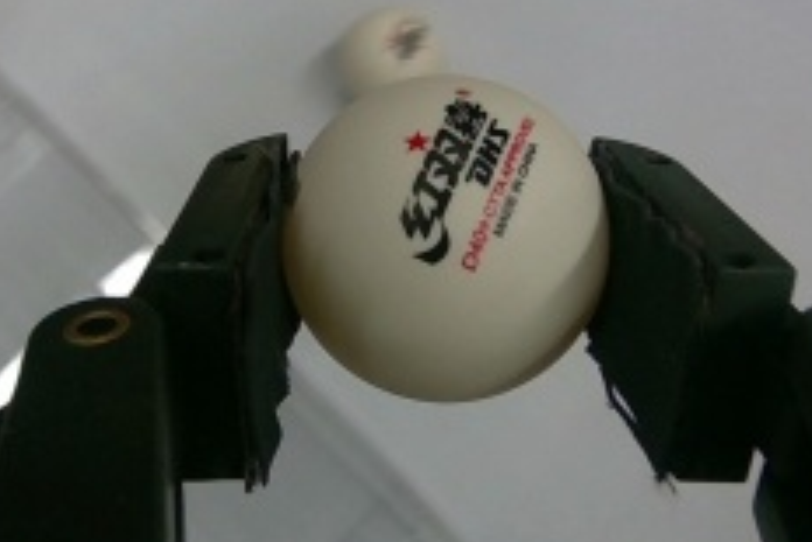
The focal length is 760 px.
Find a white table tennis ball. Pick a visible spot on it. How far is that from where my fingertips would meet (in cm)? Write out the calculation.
Where the fingertips would meet: pixel (432, 225), depth ≈ 11.4 cm
White table tennis ball: pixel (390, 50), depth ≈ 27.7 cm
Forward = object depth - fingertip depth = 27.7 - 11.4 = 16.3 cm
Right of the fingertips ≈ -0.1 cm
Down from the fingertips ≈ -5.3 cm
Distance = sqrt(forward^2 + right^2 + down^2) = sqrt(16.3^2 + (-0.1)^2 + (-5.3)^2) = 17.1 cm
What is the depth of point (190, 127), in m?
0.304
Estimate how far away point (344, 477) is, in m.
0.262
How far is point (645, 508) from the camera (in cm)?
26.3
